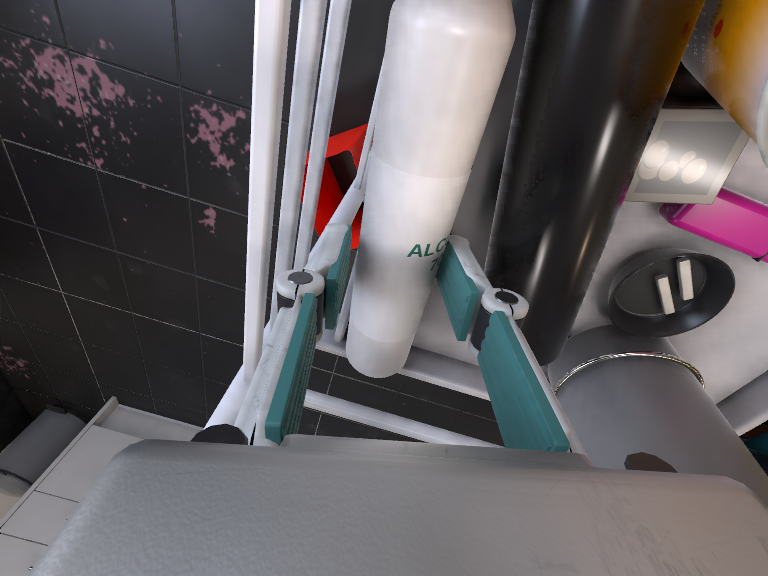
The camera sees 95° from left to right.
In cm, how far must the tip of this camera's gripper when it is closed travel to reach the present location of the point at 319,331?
5.6

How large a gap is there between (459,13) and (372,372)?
18.0 centimetres

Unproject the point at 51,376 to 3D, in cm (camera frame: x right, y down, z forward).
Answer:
(-162.2, 43.2, 172.5)

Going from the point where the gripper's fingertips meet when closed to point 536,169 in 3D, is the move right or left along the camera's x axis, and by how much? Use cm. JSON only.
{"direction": "right", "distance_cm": 5.2}

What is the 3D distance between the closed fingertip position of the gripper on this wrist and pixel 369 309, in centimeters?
2.9

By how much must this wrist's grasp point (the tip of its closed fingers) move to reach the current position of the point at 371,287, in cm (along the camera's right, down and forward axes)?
(-1.2, 1.0, 0.4)

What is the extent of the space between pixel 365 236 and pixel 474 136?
0.207 ft

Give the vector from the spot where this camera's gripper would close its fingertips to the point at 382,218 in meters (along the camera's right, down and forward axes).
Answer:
(-0.007, -0.019, -0.023)

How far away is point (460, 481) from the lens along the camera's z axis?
0.049m

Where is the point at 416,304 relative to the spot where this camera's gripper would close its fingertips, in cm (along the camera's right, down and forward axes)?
(1.1, 1.9, 1.1)

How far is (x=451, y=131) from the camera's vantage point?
12.1 centimetres

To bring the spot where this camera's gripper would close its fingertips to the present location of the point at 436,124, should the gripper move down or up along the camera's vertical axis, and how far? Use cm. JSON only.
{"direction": "up", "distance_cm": 4.4}

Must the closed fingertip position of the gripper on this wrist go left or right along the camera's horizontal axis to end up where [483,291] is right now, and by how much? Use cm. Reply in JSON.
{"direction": "right", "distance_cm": 3.3}

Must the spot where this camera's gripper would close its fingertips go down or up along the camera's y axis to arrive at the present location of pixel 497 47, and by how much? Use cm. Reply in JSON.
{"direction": "up", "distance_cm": 6.2}

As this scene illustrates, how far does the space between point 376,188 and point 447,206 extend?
0.098 feet

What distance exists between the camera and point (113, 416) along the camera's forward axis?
1.740 metres

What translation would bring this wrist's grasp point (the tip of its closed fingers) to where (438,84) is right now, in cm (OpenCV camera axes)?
(1.1, -5.3, -6.1)

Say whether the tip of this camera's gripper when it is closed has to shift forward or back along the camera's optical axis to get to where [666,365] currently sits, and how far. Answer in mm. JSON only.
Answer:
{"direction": "forward", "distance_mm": 19}

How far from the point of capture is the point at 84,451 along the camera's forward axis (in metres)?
1.544

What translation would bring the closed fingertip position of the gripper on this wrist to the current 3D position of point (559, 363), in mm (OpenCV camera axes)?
(108, 59, 57)
